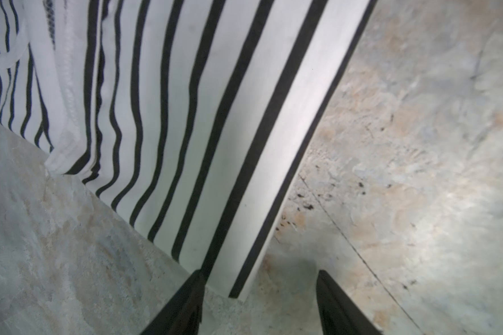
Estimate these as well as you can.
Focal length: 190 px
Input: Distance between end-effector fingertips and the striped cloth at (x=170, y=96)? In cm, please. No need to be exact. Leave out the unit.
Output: 11
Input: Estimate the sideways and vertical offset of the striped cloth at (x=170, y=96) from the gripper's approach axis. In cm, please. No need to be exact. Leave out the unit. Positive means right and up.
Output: (-5, 7)
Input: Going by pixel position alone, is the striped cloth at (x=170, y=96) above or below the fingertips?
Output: above
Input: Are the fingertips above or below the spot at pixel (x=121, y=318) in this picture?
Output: above
